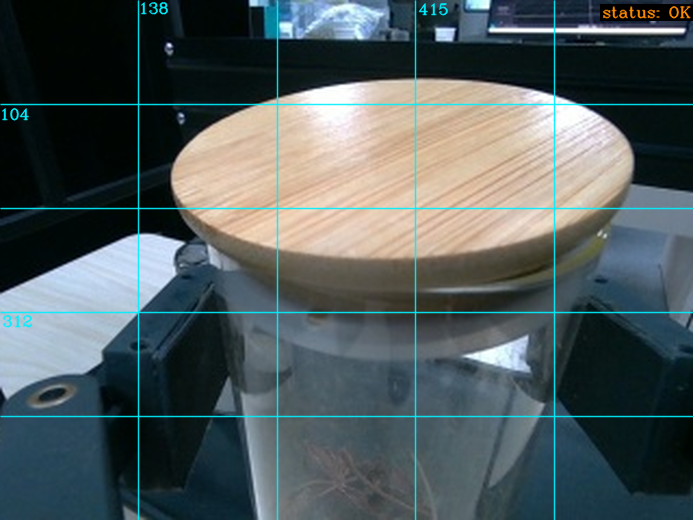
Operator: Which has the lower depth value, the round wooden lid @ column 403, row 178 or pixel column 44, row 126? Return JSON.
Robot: {"value": "round wooden lid @ column 403, row 178"}
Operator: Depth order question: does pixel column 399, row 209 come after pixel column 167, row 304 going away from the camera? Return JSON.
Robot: {"value": false}
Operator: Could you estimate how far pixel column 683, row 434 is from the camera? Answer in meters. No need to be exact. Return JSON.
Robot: {"value_m": 0.07}
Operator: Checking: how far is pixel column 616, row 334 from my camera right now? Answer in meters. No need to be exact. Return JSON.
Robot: {"value_m": 0.08}
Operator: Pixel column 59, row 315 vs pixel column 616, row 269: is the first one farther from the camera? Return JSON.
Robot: {"value": false}
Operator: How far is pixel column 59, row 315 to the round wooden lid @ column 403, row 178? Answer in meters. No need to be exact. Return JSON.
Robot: {"value_m": 0.46}
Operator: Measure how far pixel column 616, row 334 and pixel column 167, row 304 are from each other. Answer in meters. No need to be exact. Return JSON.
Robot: {"value_m": 0.07}
